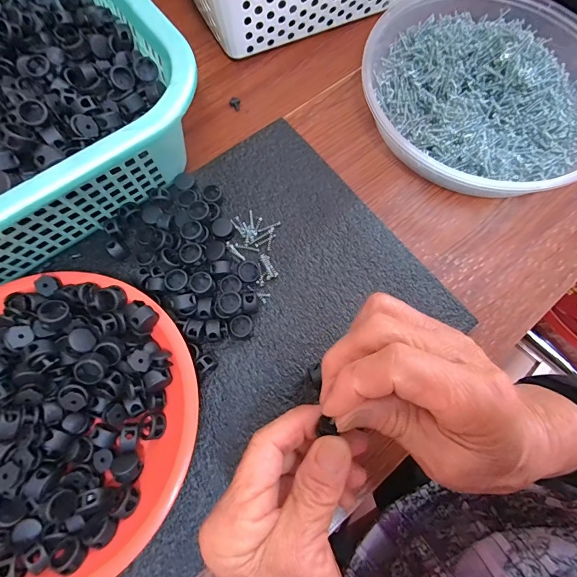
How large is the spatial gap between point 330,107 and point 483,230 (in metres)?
0.187

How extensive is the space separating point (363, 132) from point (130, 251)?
23.7 cm

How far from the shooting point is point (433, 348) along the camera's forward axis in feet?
0.529

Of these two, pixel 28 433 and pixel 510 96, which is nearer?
pixel 28 433

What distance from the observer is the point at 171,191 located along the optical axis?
301mm

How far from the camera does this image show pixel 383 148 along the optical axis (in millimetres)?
329

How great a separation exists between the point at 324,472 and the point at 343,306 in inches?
5.05

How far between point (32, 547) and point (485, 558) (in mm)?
286

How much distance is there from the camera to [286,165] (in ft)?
1.031

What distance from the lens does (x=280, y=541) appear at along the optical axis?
16.1cm

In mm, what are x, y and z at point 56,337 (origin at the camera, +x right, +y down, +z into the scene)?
(-148, 31, 237)

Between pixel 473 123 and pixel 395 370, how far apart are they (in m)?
0.271

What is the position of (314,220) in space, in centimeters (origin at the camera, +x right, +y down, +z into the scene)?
(2.2, -5.8, 29.9)

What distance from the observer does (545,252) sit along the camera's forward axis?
0.996 ft

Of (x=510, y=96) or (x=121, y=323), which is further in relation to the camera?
(x=510, y=96)

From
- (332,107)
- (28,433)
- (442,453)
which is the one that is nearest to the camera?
(442,453)

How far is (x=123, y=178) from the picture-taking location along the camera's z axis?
0.260 m

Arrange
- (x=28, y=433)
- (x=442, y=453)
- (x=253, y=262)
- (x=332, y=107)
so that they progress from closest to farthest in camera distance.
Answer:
(x=442, y=453)
(x=28, y=433)
(x=253, y=262)
(x=332, y=107)

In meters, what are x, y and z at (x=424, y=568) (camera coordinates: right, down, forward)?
(0.103, 0.210, 0.271)

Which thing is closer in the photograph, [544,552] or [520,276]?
[544,552]

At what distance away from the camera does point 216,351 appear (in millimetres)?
270

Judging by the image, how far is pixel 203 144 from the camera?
1.088 ft

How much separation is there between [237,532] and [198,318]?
0.464 feet
